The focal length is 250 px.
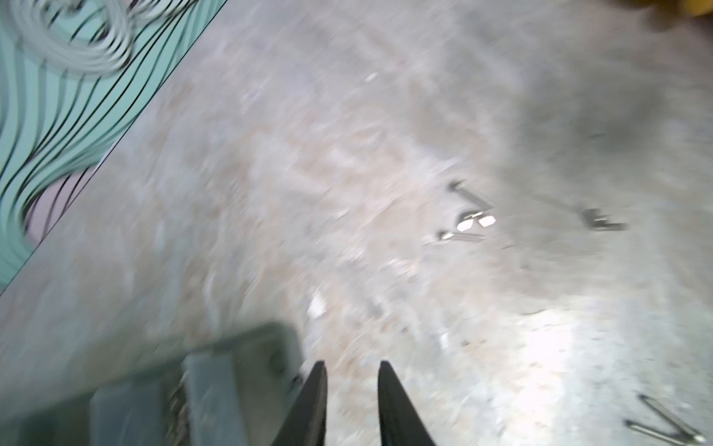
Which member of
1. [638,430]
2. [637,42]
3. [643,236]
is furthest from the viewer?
[637,42]

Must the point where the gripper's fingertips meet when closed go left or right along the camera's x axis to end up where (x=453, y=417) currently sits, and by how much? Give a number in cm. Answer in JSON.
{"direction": "right", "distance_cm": 7.7}

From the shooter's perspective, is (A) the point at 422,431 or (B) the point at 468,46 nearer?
(A) the point at 422,431

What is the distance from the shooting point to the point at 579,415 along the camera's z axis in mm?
185

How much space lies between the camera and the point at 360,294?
0.223 m

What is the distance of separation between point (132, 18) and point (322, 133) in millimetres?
261

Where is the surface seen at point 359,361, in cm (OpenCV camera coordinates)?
(0.5, 10.7, 21.0)

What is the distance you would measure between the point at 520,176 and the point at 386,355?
0.196 metres

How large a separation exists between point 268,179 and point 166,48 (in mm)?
233

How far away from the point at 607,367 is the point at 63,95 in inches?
22.15

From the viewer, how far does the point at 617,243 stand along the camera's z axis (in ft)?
0.691

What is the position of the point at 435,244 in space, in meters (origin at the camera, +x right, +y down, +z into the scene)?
(0.075, 0.016, 0.228)

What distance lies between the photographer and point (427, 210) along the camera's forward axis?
23.6 cm

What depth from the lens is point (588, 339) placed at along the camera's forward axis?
19.6 cm

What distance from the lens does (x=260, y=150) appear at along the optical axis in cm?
27.5

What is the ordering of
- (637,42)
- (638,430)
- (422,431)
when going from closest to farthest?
(422,431) → (638,430) → (637,42)

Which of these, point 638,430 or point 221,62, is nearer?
point 638,430

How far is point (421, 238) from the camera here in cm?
23.0

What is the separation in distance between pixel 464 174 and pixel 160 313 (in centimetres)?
31.7

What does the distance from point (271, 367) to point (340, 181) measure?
170 mm

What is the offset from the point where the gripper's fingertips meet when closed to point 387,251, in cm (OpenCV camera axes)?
(3.2, -2.7, 13.5)

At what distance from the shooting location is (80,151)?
0.289 m

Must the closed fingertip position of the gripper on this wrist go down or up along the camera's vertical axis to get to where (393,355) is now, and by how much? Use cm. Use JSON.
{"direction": "down", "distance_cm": 5.2}

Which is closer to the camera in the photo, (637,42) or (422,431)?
(422,431)

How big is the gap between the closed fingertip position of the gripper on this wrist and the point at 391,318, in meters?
0.127

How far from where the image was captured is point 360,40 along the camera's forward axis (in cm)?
30.0

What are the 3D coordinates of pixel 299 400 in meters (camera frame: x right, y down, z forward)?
(-0.015, 0.047, 0.071)
